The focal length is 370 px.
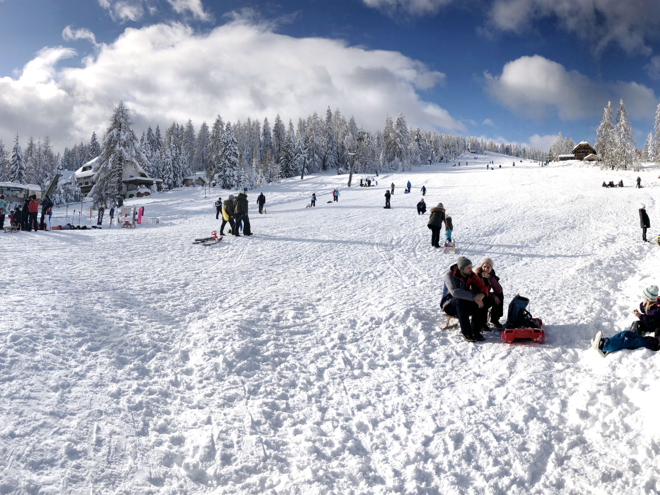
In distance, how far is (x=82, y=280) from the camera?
7945 millimetres

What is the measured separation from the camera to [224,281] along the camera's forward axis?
9.00 metres

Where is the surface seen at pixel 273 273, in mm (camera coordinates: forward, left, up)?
(9938, 1529, -706)

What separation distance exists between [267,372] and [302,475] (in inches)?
71.7

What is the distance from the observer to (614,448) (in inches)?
142

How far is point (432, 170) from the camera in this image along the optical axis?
76.1 meters

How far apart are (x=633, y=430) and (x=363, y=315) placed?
4.19m

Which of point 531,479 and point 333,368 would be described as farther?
point 333,368

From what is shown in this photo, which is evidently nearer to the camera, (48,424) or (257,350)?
(48,424)

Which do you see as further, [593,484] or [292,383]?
[292,383]

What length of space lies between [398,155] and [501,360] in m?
72.3

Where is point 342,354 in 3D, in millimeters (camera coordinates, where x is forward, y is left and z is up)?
(5660, -190, -1646)

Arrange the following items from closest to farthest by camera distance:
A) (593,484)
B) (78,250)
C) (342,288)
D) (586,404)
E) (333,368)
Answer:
(593,484), (586,404), (333,368), (342,288), (78,250)

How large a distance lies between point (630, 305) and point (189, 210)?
100 ft

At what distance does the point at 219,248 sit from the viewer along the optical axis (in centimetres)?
1272

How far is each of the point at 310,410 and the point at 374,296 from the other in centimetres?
428

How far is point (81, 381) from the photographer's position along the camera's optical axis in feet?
14.3

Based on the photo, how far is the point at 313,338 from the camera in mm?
6160

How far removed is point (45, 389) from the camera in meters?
4.08

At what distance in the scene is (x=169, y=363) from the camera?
511 centimetres

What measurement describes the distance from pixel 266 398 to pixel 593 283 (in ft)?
29.3

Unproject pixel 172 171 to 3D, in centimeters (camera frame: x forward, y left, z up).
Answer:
(6456, 2750, 1331)

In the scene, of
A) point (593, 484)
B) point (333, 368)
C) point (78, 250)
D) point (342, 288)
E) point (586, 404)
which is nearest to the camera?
point (593, 484)
